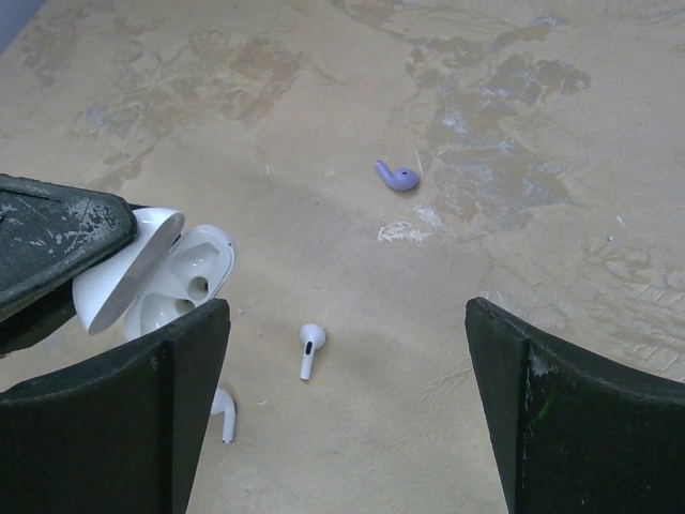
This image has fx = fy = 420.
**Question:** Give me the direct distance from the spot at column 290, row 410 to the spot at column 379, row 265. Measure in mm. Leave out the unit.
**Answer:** 104

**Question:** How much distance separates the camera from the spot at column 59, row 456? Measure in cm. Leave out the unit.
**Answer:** 6.4

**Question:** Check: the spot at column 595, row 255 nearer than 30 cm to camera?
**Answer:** Yes.

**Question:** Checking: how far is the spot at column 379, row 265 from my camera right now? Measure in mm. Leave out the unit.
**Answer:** 267

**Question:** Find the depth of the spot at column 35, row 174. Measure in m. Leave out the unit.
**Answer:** 0.393

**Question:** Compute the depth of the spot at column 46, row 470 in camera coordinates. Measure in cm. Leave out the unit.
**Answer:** 6.3

